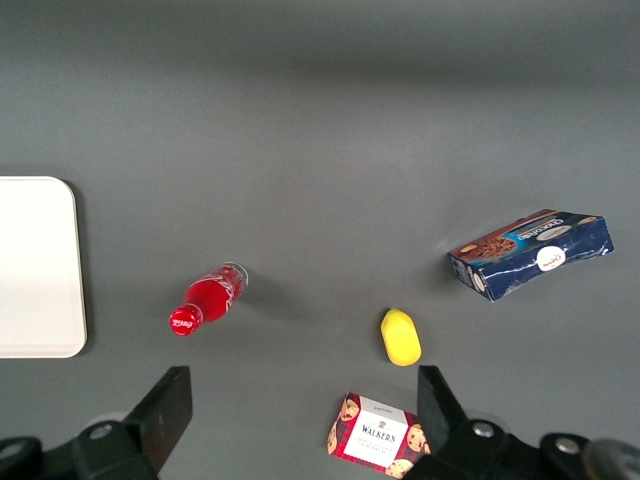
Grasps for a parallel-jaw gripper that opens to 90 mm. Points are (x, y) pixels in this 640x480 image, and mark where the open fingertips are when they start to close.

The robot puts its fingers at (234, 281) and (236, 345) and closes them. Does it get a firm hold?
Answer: No

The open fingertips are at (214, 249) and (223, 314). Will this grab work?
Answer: No

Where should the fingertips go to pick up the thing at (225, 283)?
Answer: [[189, 283], [195, 343]]

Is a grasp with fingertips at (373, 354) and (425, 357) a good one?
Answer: Yes

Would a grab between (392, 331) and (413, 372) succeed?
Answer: No

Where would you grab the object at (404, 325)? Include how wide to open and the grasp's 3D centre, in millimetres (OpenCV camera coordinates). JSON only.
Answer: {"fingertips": [[376, 341], [420, 328]], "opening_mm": 66, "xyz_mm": [106, 136, 556]}

